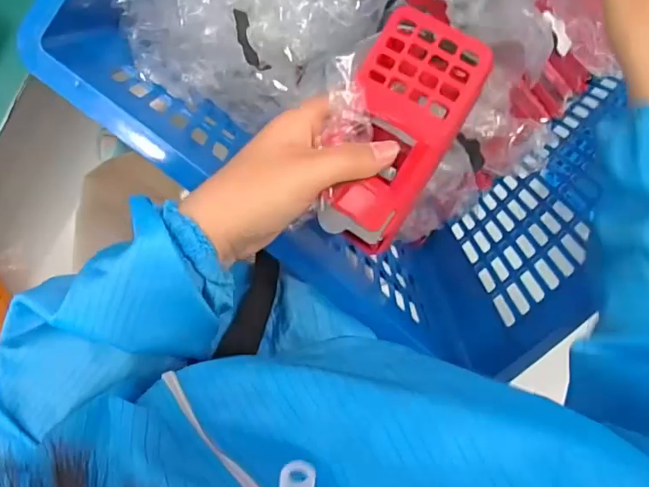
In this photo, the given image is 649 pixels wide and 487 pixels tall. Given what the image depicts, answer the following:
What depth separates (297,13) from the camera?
42.1 cm

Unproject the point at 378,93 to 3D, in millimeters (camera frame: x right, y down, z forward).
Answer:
(30, -82, 277)

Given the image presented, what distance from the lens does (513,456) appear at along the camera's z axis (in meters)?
0.17

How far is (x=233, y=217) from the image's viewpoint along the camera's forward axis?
271mm

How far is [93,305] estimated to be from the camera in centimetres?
25.0

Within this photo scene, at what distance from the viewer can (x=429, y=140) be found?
27.3 cm

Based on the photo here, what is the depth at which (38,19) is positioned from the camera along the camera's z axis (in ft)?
0.95

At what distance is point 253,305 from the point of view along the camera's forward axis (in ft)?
1.23

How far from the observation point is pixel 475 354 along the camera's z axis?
1.548ft

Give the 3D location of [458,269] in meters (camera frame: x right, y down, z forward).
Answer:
(0.153, 0.027, 0.586)

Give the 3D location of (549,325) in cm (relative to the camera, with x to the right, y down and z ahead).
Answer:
(19.2, 6.4, 41.5)

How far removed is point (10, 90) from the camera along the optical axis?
0.35m
